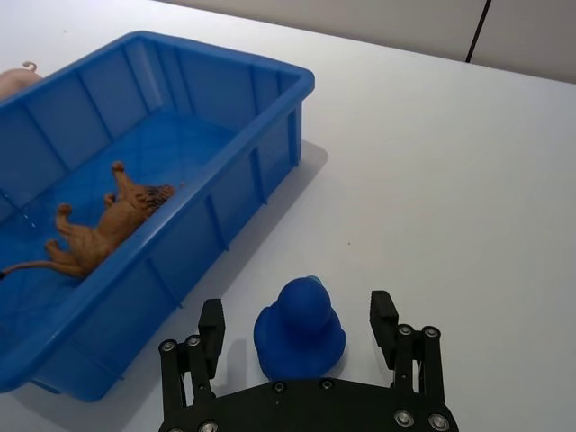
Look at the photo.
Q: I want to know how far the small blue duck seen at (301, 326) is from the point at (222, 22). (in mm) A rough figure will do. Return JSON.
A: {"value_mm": 453}
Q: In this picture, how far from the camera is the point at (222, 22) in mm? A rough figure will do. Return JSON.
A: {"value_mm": 474}
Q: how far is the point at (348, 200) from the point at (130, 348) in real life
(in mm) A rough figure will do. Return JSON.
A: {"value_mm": 171}
